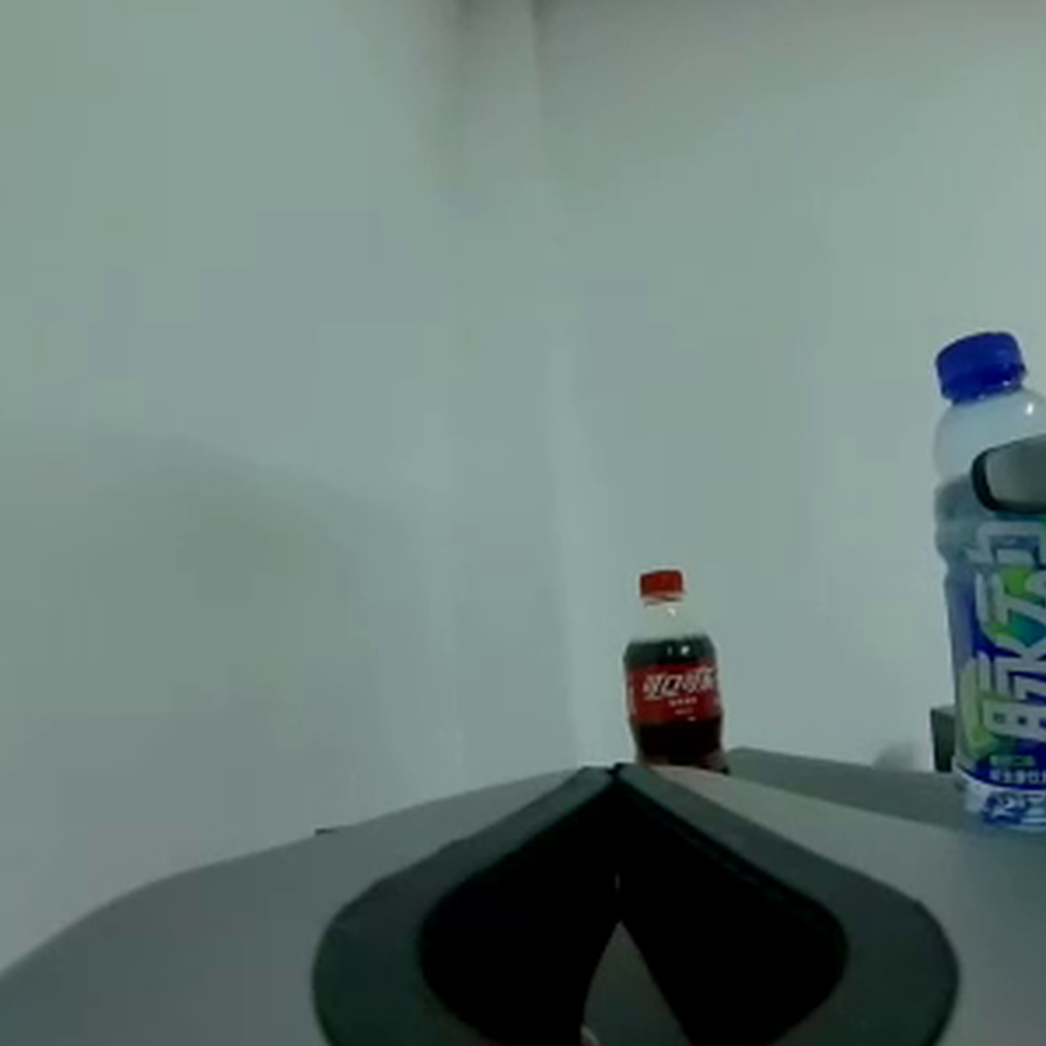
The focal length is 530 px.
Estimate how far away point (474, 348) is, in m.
0.72
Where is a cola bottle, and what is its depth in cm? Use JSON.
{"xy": [673, 680], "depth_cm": 31.0}
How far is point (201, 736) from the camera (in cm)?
29.2
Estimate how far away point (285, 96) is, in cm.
42.1
